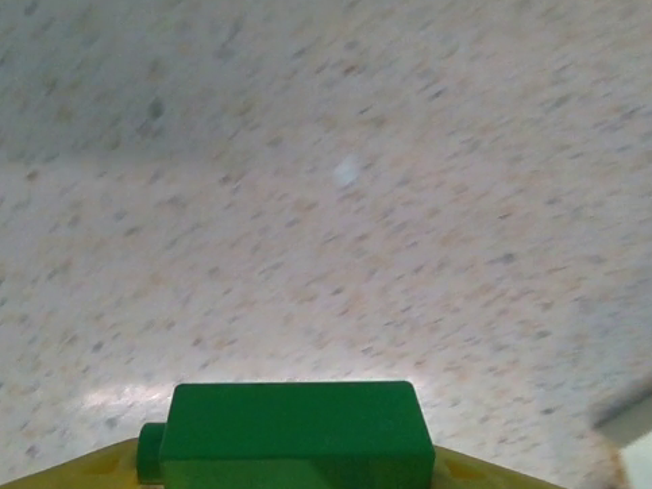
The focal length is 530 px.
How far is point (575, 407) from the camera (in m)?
0.224
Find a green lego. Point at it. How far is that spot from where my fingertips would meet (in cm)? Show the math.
Where the fingertips would meet: pixel (282, 472), depth ~ 9.3 cm
Green lego: pixel (297, 482), depth ~ 7.6 cm
Forward = object depth - fingertip depth = 7.6 - 9.3 = -1.7 cm
Right of the fingertips ~ 0.2 cm
Down from the fingertips ~ -0.5 cm
Straight-line distance = sqrt(forward**2 + right**2 + down**2) = sqrt((-1.7)**2 + 0.2**2 + (-0.5)**2) = 1.8 cm
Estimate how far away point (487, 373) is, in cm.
20.9
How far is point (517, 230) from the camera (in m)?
0.194
